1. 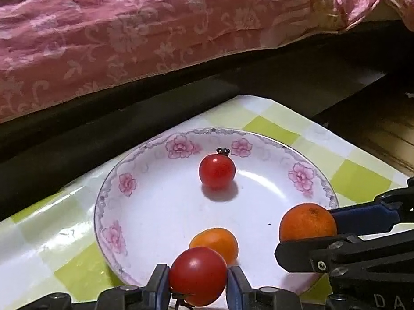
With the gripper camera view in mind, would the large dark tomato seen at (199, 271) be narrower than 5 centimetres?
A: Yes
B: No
A
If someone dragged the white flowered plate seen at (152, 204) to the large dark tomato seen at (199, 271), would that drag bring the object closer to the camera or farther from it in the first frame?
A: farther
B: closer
B
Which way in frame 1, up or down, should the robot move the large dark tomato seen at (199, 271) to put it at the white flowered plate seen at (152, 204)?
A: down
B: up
B
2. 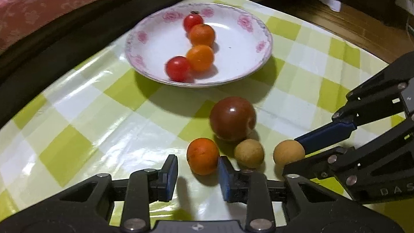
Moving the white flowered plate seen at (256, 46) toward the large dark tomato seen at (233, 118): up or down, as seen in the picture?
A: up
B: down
B
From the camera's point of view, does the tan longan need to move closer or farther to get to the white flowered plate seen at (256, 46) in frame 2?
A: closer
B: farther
B
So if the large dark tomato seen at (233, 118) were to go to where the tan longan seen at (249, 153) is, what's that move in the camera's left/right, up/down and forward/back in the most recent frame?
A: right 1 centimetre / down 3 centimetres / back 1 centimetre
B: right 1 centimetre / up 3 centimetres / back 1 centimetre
A
